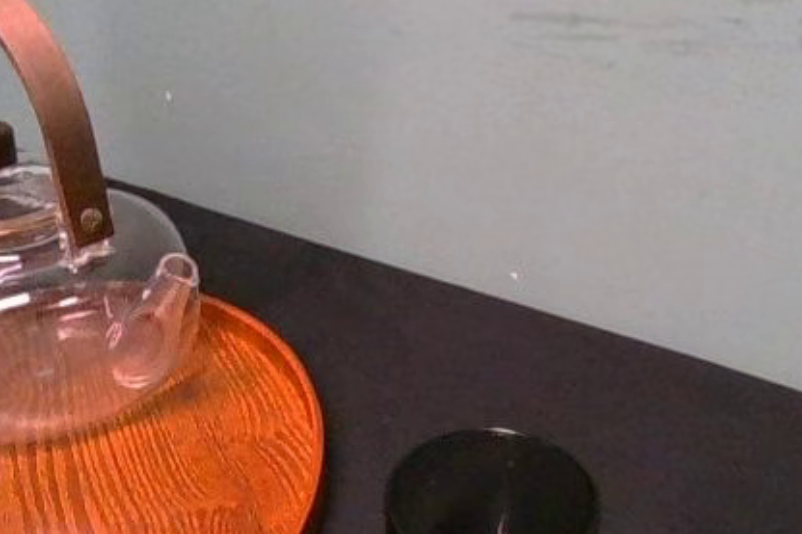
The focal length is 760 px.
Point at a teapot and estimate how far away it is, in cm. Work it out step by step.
Position in the image: (31, 290)
Edge pixels: (32, 10), (32, 440)
Apparent size = 440 - 10 = 430 px
Physical size ~ 16.8 cm
Depth = focal length * physical size / apparent size = 760 * 16.8 / 430 = 29.7 cm
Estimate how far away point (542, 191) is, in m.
0.431
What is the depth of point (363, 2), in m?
0.438
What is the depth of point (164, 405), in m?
0.354
